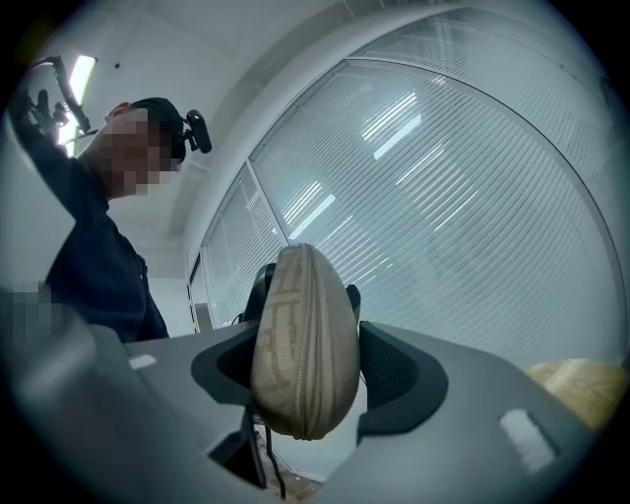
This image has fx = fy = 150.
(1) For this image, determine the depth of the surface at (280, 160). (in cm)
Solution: 79.0 centimetres
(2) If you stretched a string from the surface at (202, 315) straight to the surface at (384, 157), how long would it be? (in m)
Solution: 2.551 metres
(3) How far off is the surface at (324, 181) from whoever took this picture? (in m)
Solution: 0.583 metres
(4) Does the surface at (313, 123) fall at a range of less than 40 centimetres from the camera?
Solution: no
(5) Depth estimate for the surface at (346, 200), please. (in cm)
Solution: 51.4 centimetres
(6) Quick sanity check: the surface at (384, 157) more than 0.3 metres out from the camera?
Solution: yes
